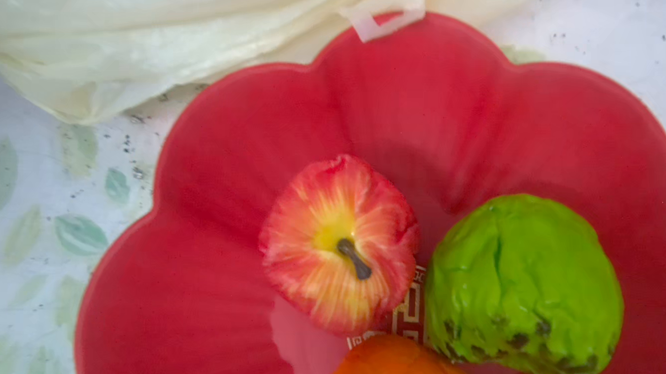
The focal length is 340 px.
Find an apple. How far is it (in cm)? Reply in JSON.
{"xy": [339, 231], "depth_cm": 12.0}
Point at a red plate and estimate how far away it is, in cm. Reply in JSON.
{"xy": [469, 126], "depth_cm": 16.4}
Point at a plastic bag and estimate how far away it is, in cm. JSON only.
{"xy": [99, 21], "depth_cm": 13.4}
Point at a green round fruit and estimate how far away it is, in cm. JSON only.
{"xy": [522, 288], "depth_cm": 10.7}
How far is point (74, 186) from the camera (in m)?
0.20
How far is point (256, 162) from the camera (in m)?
0.16
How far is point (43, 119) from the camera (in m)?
0.21
